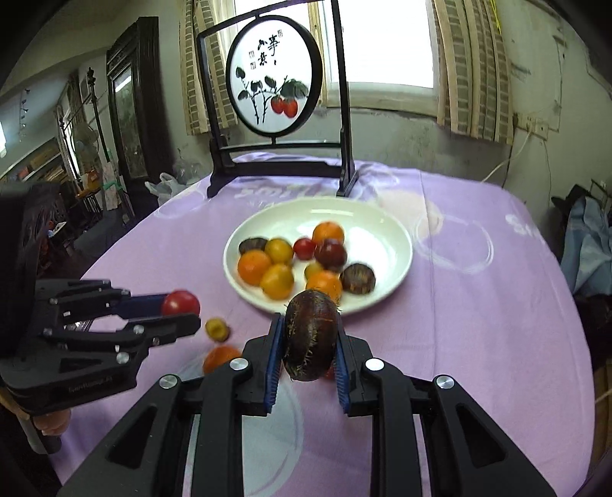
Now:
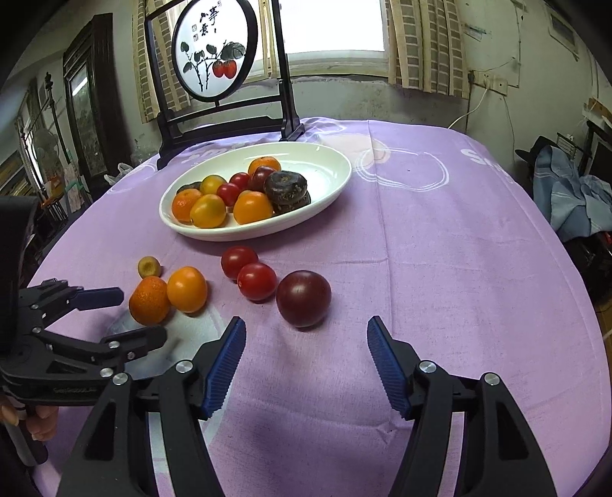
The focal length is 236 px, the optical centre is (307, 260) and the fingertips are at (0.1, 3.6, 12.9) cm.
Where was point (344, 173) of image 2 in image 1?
[405, 254]
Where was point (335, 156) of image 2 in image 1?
[397, 230]
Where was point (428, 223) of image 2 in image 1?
[472, 311]
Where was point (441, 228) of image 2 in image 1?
[482, 316]
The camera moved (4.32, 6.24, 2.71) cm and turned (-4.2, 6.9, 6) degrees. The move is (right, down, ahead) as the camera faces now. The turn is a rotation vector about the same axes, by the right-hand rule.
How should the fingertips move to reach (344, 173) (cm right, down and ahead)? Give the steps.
In image 1: (405, 254)
Lens distortion: small
Corrected for the turn = (405, 254) rotated by (4.2, -6.9, -6) degrees = (372, 229)
Shift in y = 229 - 173 = 56 px
Pixels from centre = 229 - 260 = -31 px
Depth = (focal length · move down - pixels from centre · move ahead) / shift = (236 · 6.24 - (-31) · 2.71) / 56 = (1472.64 - (-84.01)) / 56 = 1556.65 / 56 = 27.8 cm
Right of the camera ≈ 4.5 cm
Down from the camera ≈ -10.8 cm
From the fingertips = (right, down, depth) - fingertips = (4.5, -10.8, 27.8) - (0.1, 3.6, 12.9) = (4.4, -14.4, 14.9) cm
Would closing now pinch that exact spot? no
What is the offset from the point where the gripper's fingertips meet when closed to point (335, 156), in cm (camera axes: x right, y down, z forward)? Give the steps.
In image 1: (397, 230)
Lens distortion: too large to triangulate
Depth ≈ 31.2 cm
Right of the camera ≈ 4.0 cm
Down from the camera ≈ -14.7 cm
From the fingertips = (right, down, depth) - fingertips = (4.0, -14.7, 31.2) - (0.1, 3.6, 12.9) = (3.9, -18.3, 18.3) cm
Would closing now pinch that exact spot? no
